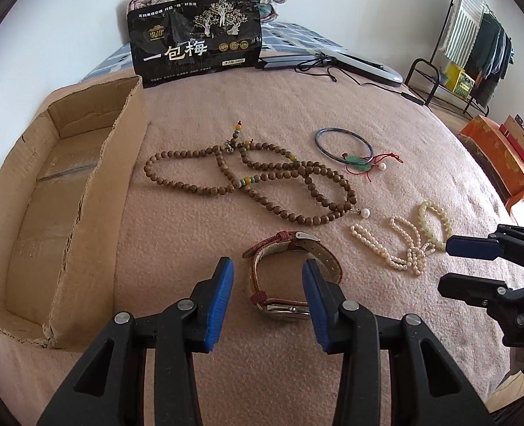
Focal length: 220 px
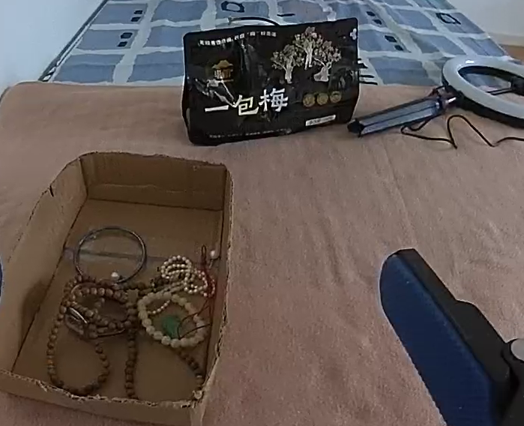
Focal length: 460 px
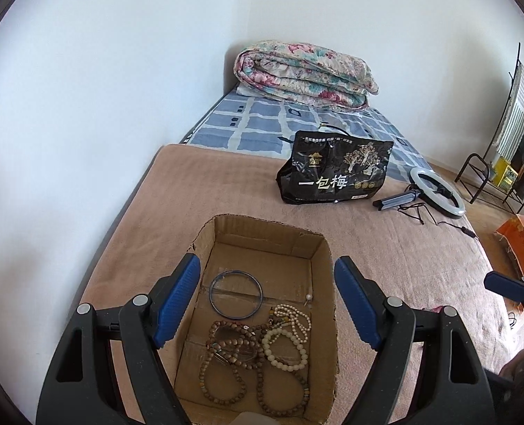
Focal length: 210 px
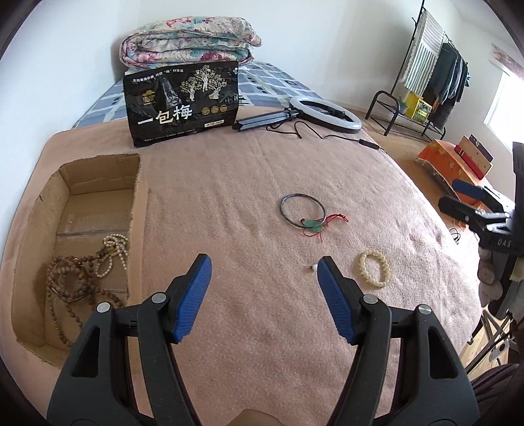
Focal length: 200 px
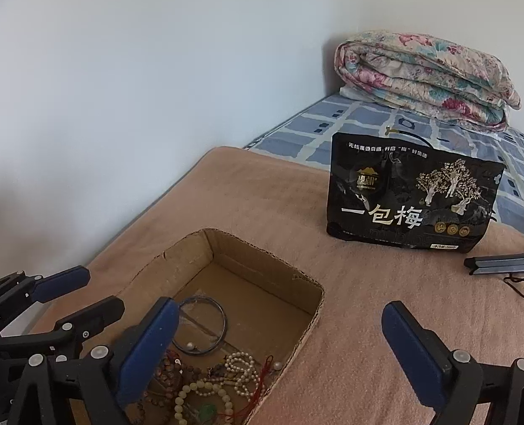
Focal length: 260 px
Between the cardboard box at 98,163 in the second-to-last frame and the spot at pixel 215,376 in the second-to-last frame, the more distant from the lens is the cardboard box at 98,163 in the second-to-last frame.
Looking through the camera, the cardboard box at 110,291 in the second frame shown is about 37.1 cm away.
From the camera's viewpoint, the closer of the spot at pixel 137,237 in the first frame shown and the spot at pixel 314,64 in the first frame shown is the spot at pixel 137,237 in the first frame shown.
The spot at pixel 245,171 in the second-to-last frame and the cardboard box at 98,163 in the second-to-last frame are 23.9 cm apart.
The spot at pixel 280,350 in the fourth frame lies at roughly 16.8 cm from the camera.
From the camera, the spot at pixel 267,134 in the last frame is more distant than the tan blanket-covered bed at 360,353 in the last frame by 45.2 cm.
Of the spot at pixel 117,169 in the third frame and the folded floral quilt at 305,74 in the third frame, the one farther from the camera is the folded floral quilt at 305,74 in the third frame.
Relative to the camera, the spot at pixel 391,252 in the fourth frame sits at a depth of 27.5 cm.
